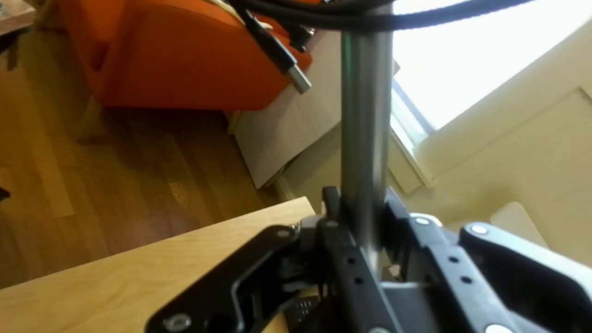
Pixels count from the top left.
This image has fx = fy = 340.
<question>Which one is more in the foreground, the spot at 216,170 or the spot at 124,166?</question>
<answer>the spot at 124,166</answer>
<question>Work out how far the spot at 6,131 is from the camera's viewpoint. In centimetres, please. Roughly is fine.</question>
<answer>110 centimetres</answer>
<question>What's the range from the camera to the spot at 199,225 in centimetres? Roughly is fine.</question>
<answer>136 centimetres</answer>
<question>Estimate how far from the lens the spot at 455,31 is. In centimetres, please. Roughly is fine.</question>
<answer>109 centimetres</answer>
